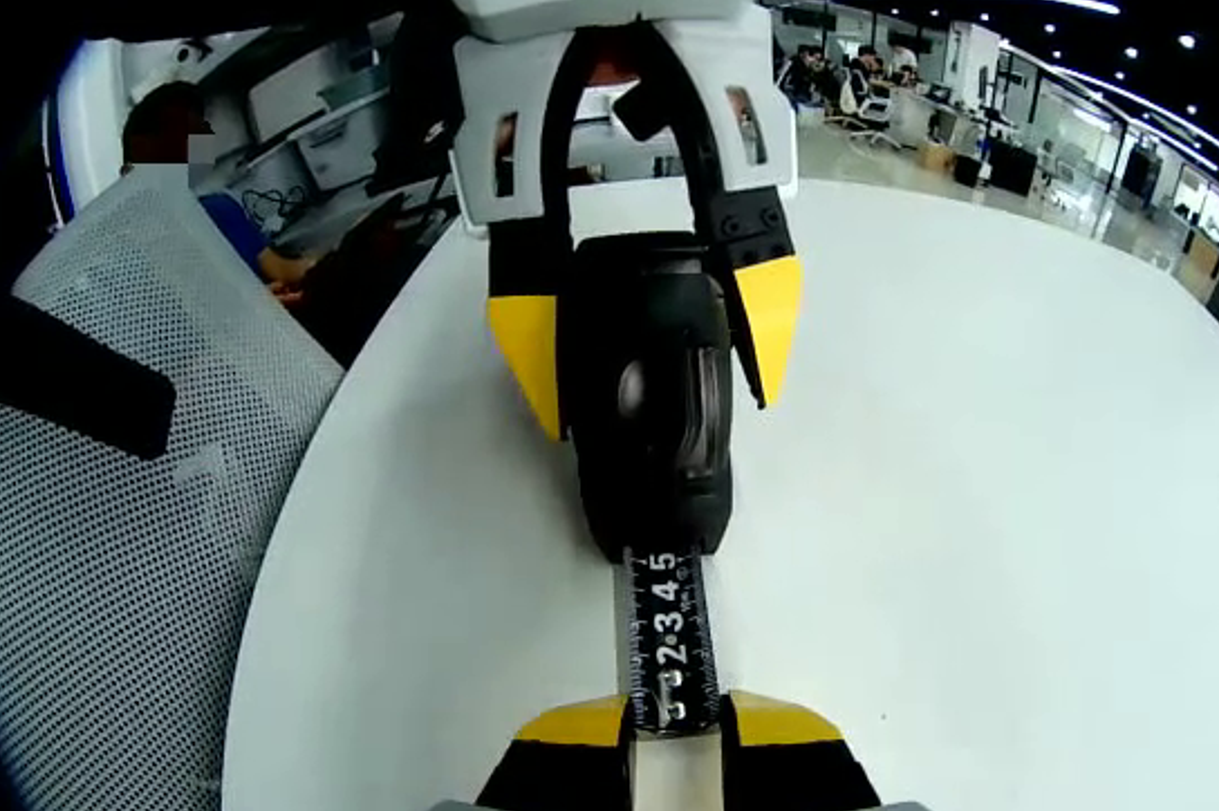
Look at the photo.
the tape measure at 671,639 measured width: 2.3 centimetres
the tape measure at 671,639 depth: 12.5 centimetres
